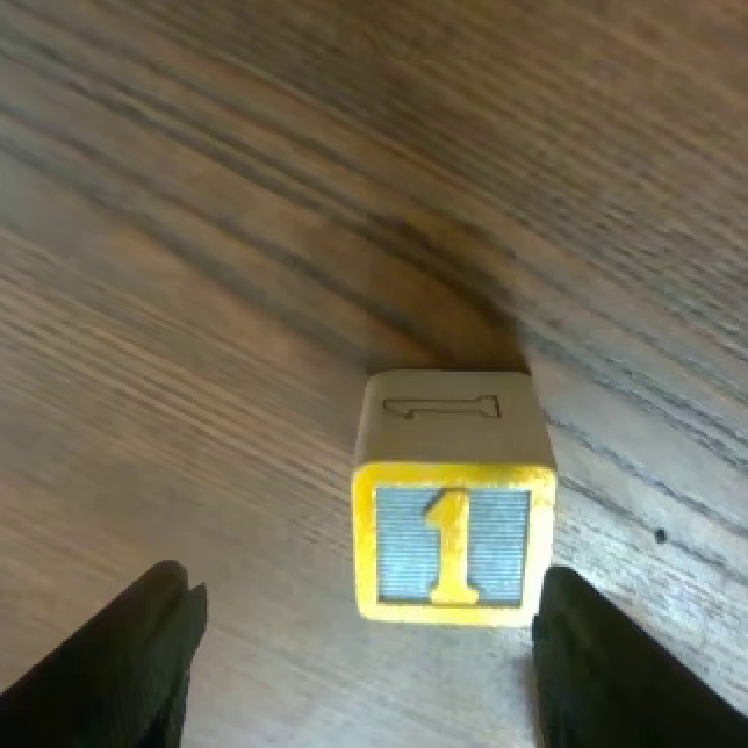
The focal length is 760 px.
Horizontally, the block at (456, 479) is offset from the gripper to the right.
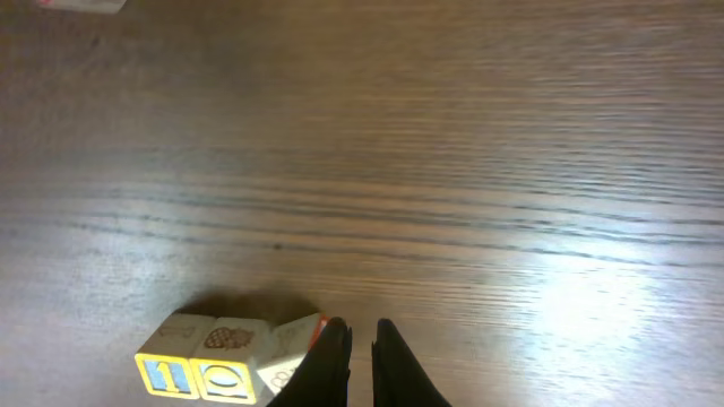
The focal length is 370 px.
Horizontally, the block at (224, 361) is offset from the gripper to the left.
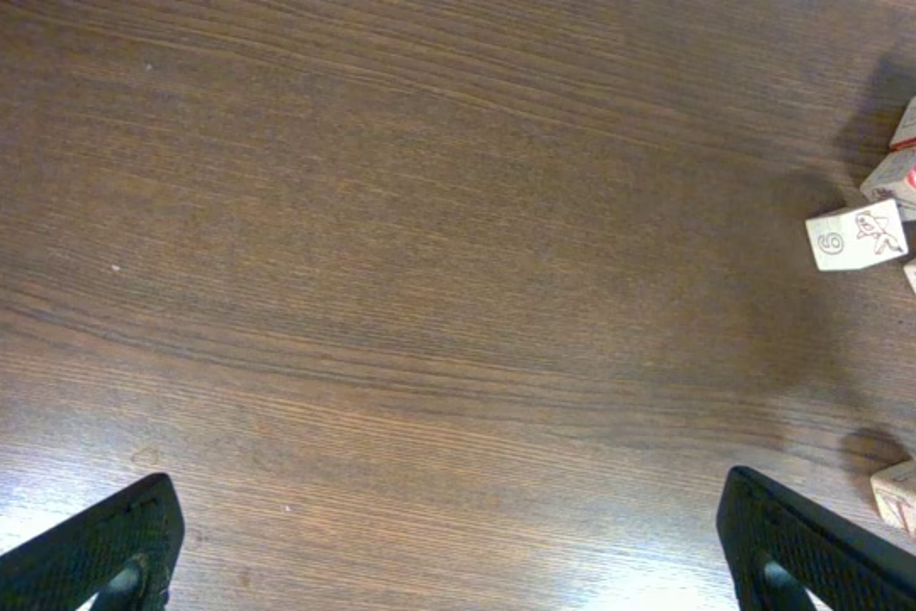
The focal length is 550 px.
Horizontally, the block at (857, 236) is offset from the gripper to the right.
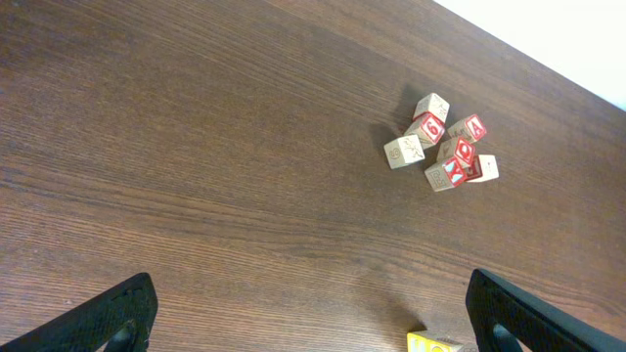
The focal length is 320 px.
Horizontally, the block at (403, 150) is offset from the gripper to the right.
